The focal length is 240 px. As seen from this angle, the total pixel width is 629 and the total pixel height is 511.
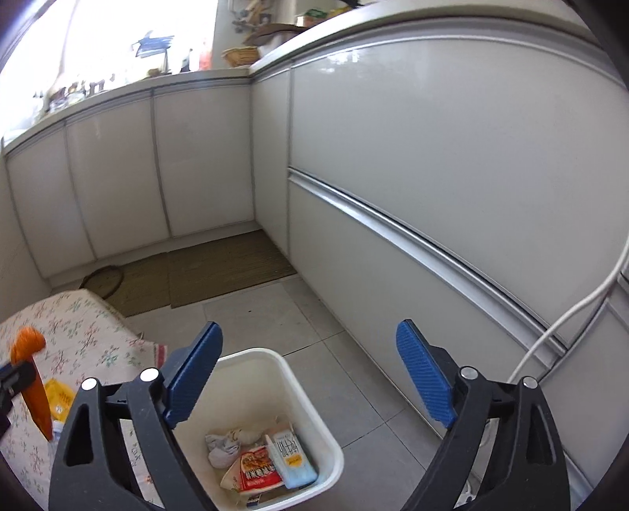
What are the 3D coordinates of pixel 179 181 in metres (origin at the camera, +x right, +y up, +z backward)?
(-0.525, 0.323, -0.842)

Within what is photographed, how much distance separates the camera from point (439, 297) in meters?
0.31

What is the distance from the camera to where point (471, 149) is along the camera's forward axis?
21.3cm

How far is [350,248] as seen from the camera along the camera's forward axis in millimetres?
491

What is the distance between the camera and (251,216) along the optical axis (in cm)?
109.4

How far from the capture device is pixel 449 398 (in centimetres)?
6.0

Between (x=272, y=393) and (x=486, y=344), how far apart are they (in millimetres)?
347

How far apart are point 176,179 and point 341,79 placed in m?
0.76

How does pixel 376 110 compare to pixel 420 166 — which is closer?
pixel 420 166

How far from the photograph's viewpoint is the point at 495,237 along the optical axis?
0.22 m

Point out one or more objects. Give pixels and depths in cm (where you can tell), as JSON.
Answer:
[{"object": "red wrapper", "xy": [257, 470]}, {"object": "blue milk carton", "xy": [291, 458], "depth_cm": 31.4}, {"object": "white cable", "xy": [570, 314]}, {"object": "bin", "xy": [314, 416], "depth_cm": 25.0}, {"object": "plastic bottle cap", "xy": [58, 425]}]

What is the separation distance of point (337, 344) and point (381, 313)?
0.829 ft

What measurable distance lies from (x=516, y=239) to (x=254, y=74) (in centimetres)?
95.3

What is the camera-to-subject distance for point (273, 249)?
3.437ft

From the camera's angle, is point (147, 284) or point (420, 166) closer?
point (420, 166)

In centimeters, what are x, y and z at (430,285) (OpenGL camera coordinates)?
(17.8, -3.5, -32.3)

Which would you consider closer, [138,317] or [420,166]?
[420,166]

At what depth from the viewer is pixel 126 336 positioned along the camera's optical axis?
0.33 metres
